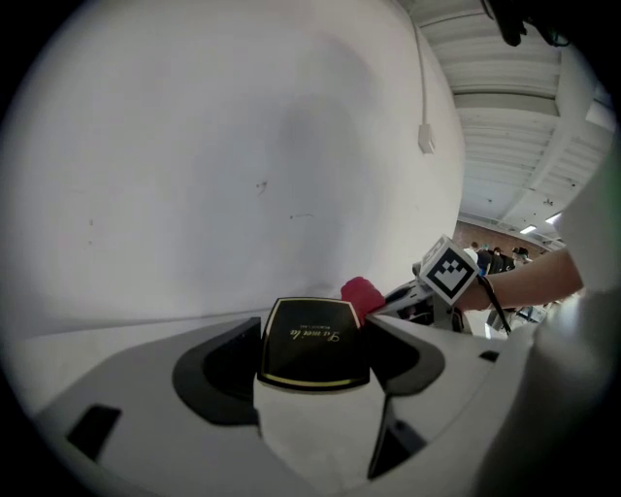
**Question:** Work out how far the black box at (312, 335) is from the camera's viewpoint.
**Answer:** About 9.0 centimeters

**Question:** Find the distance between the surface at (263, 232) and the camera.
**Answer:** About 20.7 centimeters

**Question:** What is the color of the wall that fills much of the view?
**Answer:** White.

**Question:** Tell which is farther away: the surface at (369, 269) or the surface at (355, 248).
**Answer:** The surface at (369, 269)

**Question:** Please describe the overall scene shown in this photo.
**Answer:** A fisheye view shows a gripper holding a black box with gold trim and gold lettering in front of a pale wall. To the right, a person's arm extends near a white cube with a black-and-white marker, and a red object is visible beside the box. A white ceiling and several people appear in the background on the right.

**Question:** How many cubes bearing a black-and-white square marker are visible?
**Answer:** One cube.

